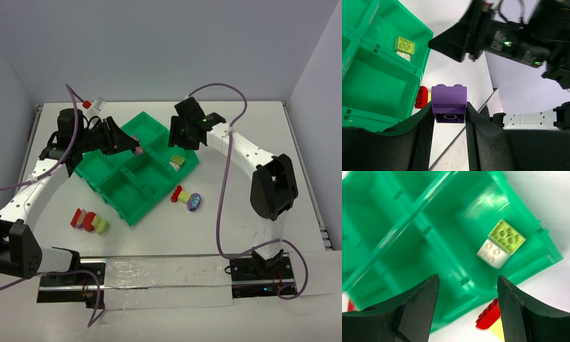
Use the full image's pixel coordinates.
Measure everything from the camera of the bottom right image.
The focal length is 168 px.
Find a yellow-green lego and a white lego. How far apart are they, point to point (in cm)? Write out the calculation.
Yellow-green lego: at (506, 236), depth ≈ 25.2 cm
White lego: at (493, 253), depth ≈ 26.7 cm
Offset across the image ≈ 3.2 cm
Depth offset = 26.7 − 25.2 = 1.5 cm
Total distance = √(offset across the image² + depth offset²) = √(3.2² + 1.5²) = 3.5 cm
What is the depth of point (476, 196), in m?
0.276
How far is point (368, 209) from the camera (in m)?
0.323
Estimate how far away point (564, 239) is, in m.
0.250
